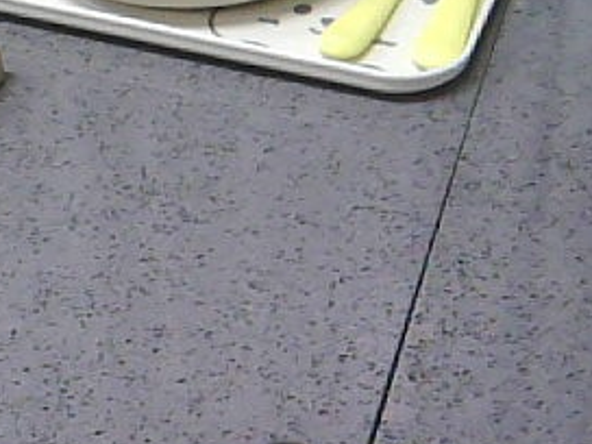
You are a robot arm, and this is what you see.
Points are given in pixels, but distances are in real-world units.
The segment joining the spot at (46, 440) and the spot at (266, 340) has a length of eighty millimetres.
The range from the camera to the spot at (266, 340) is three hundred sixty-one millimetres.
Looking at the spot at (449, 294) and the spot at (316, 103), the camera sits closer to the spot at (449, 294).
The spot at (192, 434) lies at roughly three hundred thirty-one millimetres from the camera.
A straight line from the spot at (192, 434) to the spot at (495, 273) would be one hundred twenty-eight millimetres long.
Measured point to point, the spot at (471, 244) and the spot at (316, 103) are one hundred eight millimetres apart.
